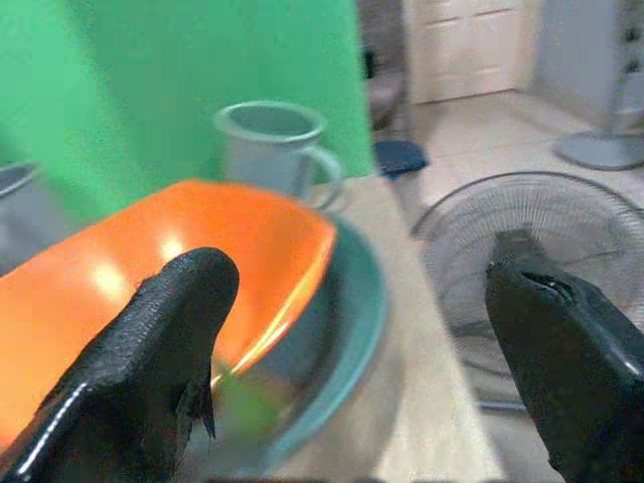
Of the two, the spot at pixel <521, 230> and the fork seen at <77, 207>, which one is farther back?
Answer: I can't find the fork in this picture.
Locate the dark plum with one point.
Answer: This photo doesn't show any dark plum.
Let me know the depth of the orange bowl seen at <125, 256>.
Answer: 28.1 centimetres
Depth to the spot at pixel <405, 319>, please.
Answer: 24.8 centimetres
distance camera the spot at pixel <154, 33>
Answer: 32.6 centimetres
